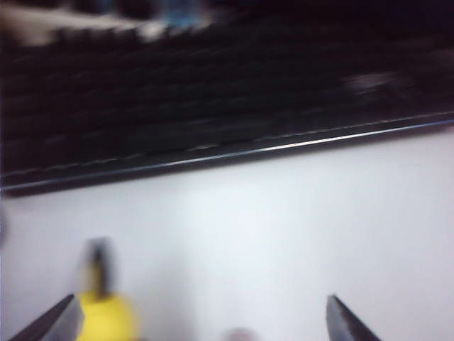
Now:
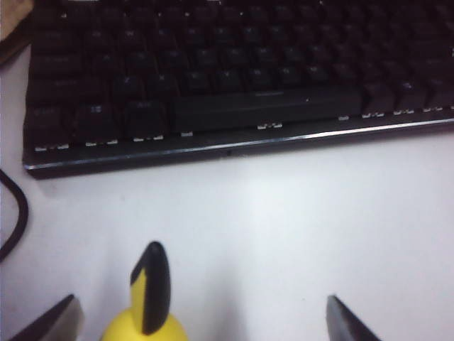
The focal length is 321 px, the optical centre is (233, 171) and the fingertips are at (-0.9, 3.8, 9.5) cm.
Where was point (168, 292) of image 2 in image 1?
[115, 273]
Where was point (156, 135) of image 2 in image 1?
[104, 158]
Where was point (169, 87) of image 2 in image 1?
[113, 119]
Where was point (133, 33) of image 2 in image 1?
[82, 74]
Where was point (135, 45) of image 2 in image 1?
[84, 84]
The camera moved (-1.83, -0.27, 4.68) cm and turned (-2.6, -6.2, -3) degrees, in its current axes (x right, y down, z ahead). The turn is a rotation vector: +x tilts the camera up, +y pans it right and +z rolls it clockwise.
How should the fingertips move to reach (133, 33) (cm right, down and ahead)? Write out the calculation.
Same point in image 1: (82, 74)
Lens distortion: small
With the camera's turn undone = (82, 74) rotated by (2.6, 6.2, 3) degrees = (126, 56)
Shift in y = 56 − 33 = 23 px
Pixels from centre = 56 − 171 = -115 px
Depth = (focal length × move down − pixels from centre × move ahead) ÷ shift = (321 × (-0.27) − (-115) × 4.68) ÷ 23 = (-86.67 − (-538.2)) ÷ 23 = 451.53 ÷ 23 = 19.6 cm
Right of the camera = (x − centre x) × depth ÷ focal length = (133 − 233) × 19.6 ÷ 321 = -6.1 cm
Down from the camera = (y − centre y) × depth ÷ focal length = (33 − 171) × 19.6 ÷ 321 = -8.4 cm
Offset = (right, down, depth) − fingertips = (-6.1, -8.4, 19.6) − (-0.9, 3.8, 9.5) = (-5.2, -12.2, 10.1) cm
Between the fingers? no
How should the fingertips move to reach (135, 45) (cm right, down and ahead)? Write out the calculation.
Same point in image 1: (84, 84)
Lens distortion: small
With the camera's turn undone = (84, 84) rotated by (2.6, 6.2, 3) degrees = (128, 66)
Shift in y = 66 − 45 = 21 px
Pixels from centre = 66 − 171 = -105 px
Depth = (focal length × move down − pixels from centre × move ahead) ÷ shift = (321 × (-0.27) − (-105) × 4.68) ÷ 21 = (-86.67 − (-491.4)) ÷ 21 = 404.73 ÷ 21 = 19.3 cm
Right of the camera = (x − centre x) × depth ÷ focal length = (135 − 233) × 19.3 ÷ 321 = -5.9 cm
Down from the camera = (y − centre y) × depth ÷ focal length = (45 − 171) × 19.3 ÷ 321 = -7.6 cm
Offset = (right, down, depth) − fingertips = (-5.9, -7.6, 19.3) − (-0.9, 3.8, 9.5) = (-5.0, -11.4, 9.8) cm
Between the fingers? no
